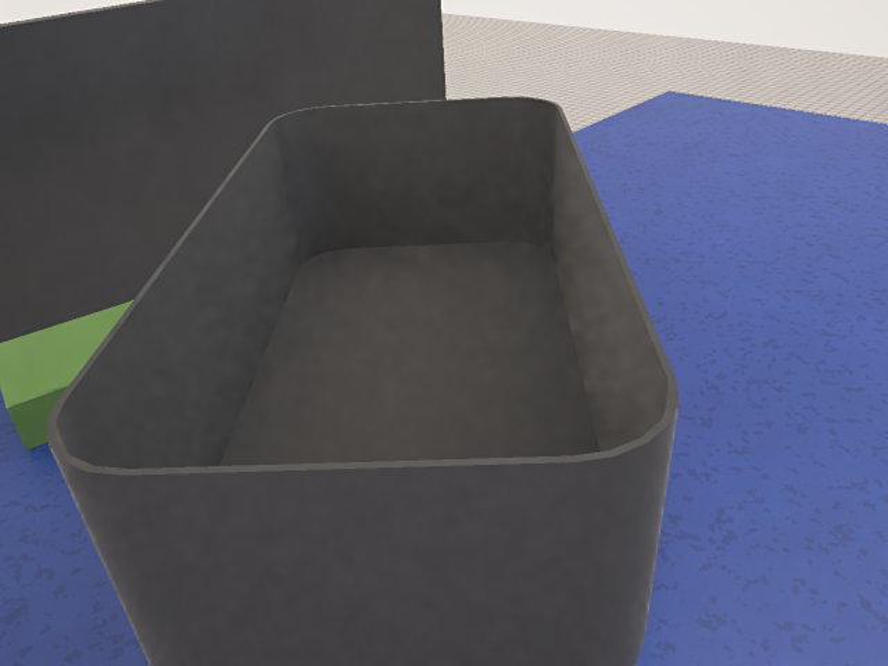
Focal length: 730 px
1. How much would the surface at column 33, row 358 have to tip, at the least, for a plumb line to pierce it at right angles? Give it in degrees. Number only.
0
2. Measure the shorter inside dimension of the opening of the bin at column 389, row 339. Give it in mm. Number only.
159
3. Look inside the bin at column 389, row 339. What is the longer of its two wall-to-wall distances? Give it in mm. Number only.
307
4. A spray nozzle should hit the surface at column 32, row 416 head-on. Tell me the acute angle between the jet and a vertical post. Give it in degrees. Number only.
90
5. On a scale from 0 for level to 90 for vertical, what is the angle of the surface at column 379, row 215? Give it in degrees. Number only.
90
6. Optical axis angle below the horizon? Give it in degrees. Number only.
32
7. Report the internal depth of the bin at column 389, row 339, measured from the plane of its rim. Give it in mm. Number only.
92
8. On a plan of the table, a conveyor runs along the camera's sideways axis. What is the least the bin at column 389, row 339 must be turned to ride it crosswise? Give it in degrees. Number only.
3
